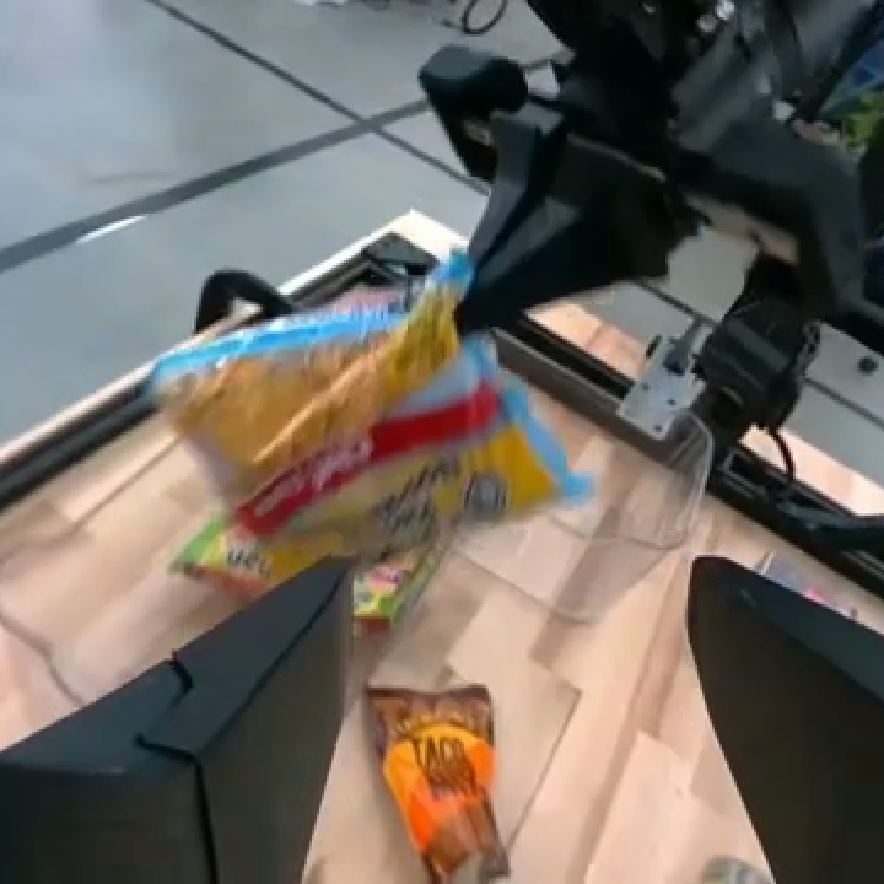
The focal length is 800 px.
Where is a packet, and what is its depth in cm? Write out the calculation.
Location: (430, 725)
Edges: (392, 788), (492, 778)
Size in the image = sqrt((492 - 392)^2 + (788 - 778)^2) = 100 px
Actual size ≈ 5.7 cm
Distance from the camera = focal length * actual size / size in the image = 800 * 5.7 / 100 = 45.6 cm
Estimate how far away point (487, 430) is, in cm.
28.0
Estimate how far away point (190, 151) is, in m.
2.55
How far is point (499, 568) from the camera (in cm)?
58.8
